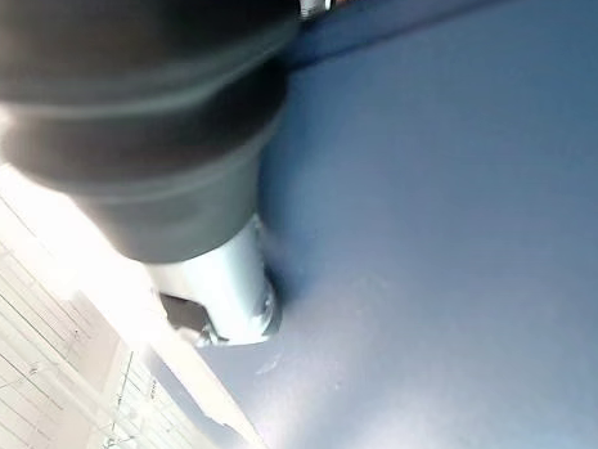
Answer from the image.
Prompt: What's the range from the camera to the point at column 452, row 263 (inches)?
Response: 2.9 in.

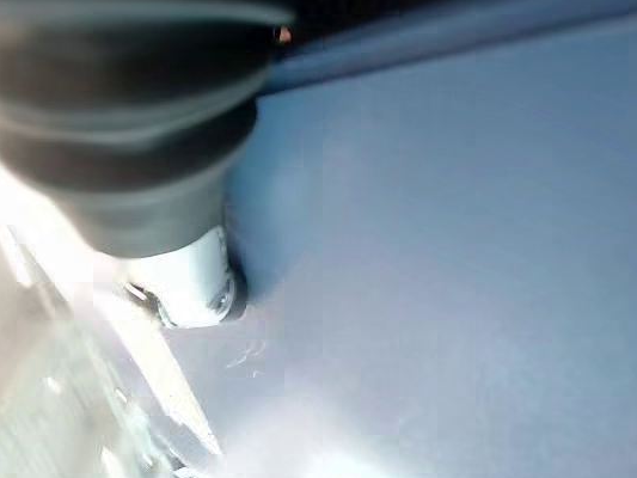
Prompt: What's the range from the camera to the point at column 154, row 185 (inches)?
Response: 2.8 in.

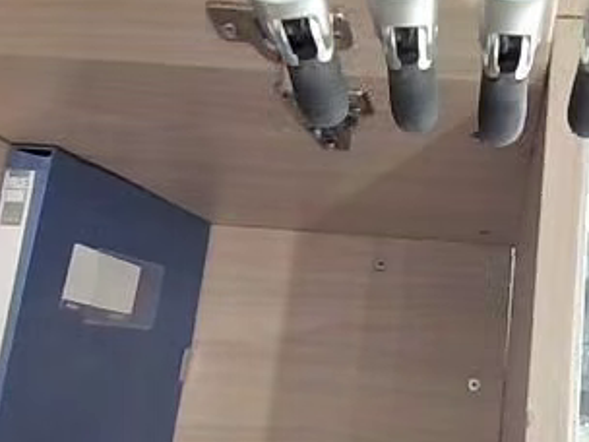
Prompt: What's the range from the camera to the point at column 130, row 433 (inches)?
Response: 18.8 in.

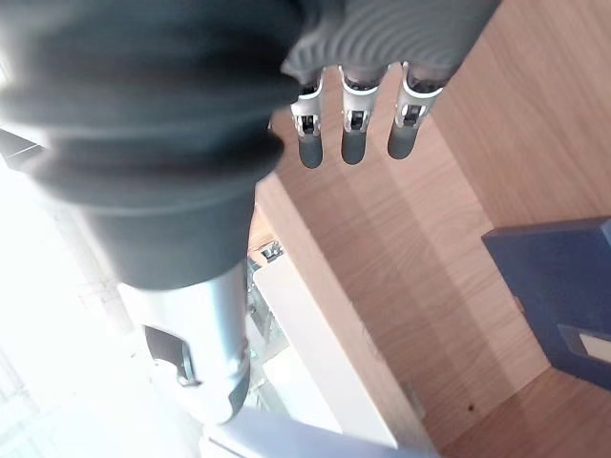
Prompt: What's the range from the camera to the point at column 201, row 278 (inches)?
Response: 3.2 in.

